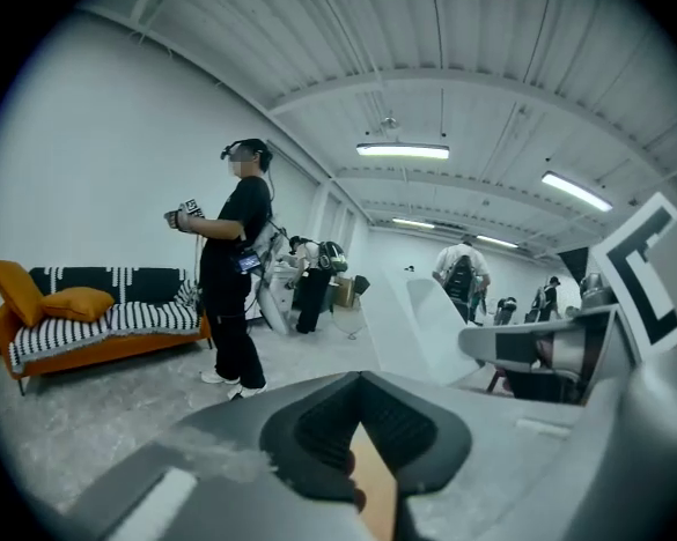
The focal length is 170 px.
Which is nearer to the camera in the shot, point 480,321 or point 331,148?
point 331,148

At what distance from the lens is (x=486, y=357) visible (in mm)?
100

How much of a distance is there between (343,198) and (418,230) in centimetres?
236.0

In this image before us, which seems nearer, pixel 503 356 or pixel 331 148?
pixel 503 356

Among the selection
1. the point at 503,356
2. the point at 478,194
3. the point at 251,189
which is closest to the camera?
the point at 503,356

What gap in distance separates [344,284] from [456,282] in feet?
9.129

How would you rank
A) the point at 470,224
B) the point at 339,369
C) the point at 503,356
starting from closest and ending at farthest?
the point at 503,356 → the point at 339,369 → the point at 470,224

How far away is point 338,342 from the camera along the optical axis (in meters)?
2.109

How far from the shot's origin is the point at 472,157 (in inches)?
69.53

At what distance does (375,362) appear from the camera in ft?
5.716

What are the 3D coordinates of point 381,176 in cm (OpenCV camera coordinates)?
(74.8, -173.1, 292.3)

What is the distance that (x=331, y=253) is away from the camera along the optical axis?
204.2 cm

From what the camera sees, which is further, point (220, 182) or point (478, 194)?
point (478, 194)

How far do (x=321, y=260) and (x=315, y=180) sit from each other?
2115 millimetres

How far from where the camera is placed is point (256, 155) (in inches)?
34.78

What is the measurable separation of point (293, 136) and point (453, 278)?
274.1 centimetres

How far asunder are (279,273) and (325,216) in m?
2.207

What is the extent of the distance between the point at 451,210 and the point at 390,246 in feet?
6.708

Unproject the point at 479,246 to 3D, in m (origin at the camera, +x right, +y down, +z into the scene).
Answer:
(3.884, -0.729, 3.947)

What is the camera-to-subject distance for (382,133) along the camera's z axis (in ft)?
6.529

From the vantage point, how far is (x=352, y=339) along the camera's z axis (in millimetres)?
2277

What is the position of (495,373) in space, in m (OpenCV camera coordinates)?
(1.629, 1.069, 1.208)

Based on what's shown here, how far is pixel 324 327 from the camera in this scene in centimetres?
252.0
